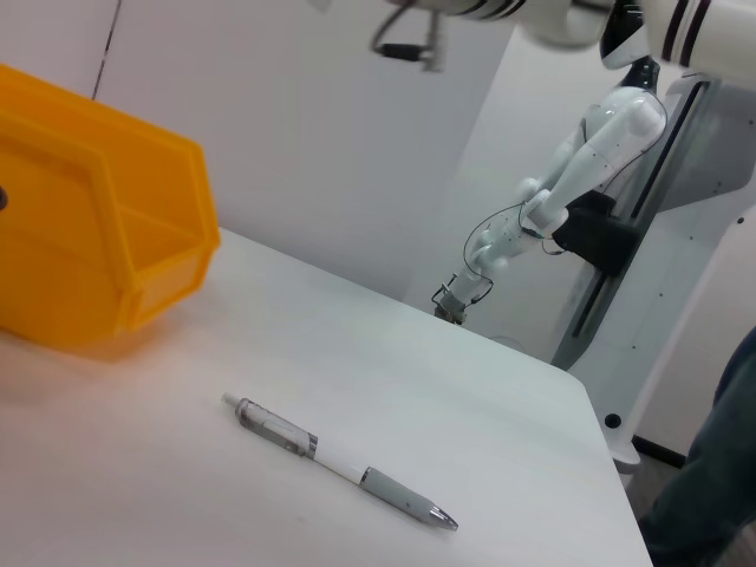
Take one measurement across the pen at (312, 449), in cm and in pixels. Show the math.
True span ~ 15.3 cm
Endpoints: (223, 401), (456, 527)
Span in the image = sqrt((456 - 223)**2 + (527 - 401)**2) = 265 px
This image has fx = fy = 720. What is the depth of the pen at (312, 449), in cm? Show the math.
Distance from the camera = focal length * true span / span in the image = 720 * 15.3 / 265 = 41.6 cm
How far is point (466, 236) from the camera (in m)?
2.51
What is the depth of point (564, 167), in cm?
203.1
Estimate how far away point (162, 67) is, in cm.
77.6
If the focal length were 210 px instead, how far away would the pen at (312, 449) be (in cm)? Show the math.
Distance from the camera = focal length * true span / span in the image = 210 * 15.3 / 265 = 12.1 cm
